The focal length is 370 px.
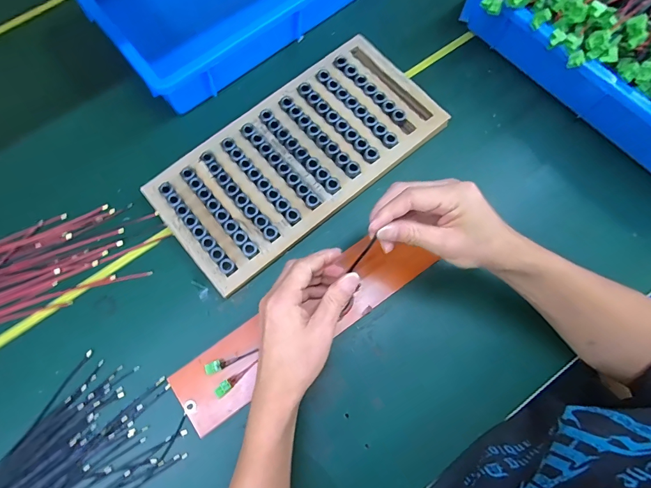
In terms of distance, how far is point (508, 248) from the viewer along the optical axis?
1.167 ft

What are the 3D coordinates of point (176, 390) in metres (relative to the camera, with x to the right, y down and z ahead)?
(-0.163, 0.159, 0.385)

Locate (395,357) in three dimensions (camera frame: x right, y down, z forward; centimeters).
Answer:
(7.6, 12.6, 42.0)

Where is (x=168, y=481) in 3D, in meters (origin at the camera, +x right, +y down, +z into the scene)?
(-0.162, 0.244, 0.364)

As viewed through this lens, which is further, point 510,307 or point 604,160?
point 604,160

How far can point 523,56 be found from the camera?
49.7 centimetres

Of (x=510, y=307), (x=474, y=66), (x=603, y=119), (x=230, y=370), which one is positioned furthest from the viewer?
(x=474, y=66)

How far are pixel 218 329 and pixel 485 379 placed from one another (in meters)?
0.296

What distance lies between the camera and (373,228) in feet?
1.122

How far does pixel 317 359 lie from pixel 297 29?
42.6 centimetres

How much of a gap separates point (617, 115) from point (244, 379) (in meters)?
0.517

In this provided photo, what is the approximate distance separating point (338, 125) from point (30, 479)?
1.684 feet

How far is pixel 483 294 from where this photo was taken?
17.16 inches

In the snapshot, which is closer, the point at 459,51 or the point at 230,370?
the point at 230,370

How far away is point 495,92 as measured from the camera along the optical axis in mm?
517

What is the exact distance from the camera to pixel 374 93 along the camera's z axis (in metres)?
0.476

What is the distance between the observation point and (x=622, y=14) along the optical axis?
1.461ft

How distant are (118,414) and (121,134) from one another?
0.359 m

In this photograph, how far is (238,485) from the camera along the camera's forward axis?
307 millimetres

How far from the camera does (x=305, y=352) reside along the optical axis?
33.0cm

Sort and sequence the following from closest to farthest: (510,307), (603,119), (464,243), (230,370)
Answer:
1. (464,243)
2. (230,370)
3. (510,307)
4. (603,119)

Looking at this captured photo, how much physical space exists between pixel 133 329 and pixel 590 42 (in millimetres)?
599

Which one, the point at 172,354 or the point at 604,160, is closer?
the point at 172,354
